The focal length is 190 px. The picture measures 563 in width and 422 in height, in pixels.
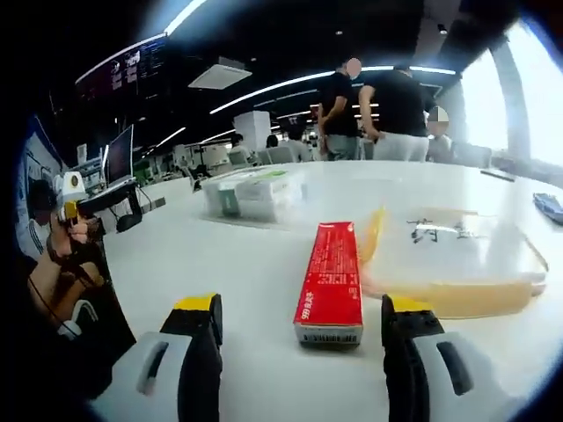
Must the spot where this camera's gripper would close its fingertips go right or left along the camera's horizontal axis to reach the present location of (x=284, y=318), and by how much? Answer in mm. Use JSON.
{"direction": "left", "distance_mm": 23}

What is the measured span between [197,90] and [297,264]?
4.39 metres

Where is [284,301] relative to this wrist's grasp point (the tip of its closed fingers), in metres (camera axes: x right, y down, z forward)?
(-0.025, 0.017, 0.013)

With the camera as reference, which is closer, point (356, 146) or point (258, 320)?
point (258, 320)

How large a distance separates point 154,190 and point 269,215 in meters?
2.09

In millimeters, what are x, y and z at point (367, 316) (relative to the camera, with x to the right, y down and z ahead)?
(49, 75, 115)

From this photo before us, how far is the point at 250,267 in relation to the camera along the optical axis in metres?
0.19

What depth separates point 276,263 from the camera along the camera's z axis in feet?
0.64

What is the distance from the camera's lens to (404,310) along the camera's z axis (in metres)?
0.08

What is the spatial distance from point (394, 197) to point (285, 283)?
0.30 m

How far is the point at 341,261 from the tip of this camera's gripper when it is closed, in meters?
0.03

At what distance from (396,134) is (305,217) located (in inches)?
41.84

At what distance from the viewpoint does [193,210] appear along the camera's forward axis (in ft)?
1.44

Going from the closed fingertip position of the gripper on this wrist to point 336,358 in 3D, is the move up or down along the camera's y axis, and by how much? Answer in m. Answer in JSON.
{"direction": "down", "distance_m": 0.034}

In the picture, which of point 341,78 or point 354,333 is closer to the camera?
point 354,333

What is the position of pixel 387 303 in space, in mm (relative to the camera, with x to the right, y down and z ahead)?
(49, 51, 89)

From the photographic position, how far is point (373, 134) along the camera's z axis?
1082 mm

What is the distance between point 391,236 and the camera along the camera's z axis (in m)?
0.18

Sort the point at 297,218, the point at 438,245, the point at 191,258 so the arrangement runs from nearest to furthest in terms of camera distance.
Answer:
the point at 438,245 → the point at 191,258 → the point at 297,218

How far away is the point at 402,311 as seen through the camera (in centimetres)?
7.7

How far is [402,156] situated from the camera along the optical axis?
3.458 ft

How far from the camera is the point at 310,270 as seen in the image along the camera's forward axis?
5.46 inches

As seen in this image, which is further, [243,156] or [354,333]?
[243,156]

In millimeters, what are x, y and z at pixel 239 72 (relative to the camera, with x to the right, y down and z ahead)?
(-1101, -2549, 2507)

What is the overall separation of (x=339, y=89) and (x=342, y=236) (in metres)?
1.53

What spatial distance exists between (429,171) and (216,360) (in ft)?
2.72

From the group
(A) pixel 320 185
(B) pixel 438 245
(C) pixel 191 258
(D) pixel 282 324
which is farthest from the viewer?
(A) pixel 320 185
